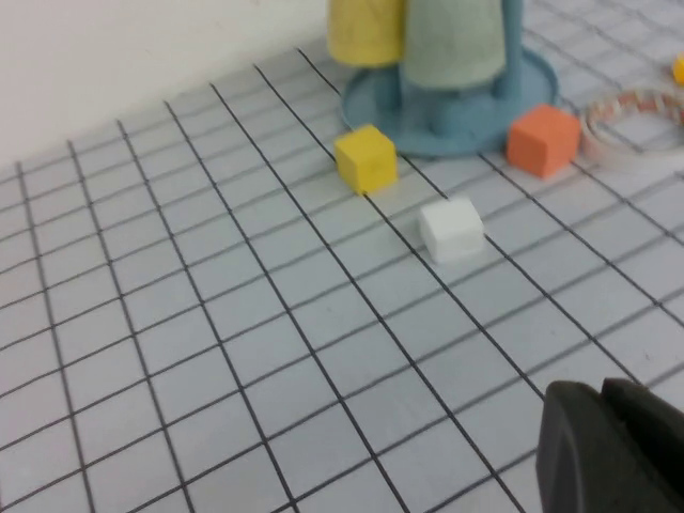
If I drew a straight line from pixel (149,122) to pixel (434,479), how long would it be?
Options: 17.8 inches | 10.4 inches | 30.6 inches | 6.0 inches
17.8 inches
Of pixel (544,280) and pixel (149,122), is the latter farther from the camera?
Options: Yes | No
Yes
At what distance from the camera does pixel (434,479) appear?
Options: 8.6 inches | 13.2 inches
13.2 inches
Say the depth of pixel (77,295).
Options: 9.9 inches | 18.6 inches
18.6 inches
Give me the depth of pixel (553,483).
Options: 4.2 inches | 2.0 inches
4.2 inches
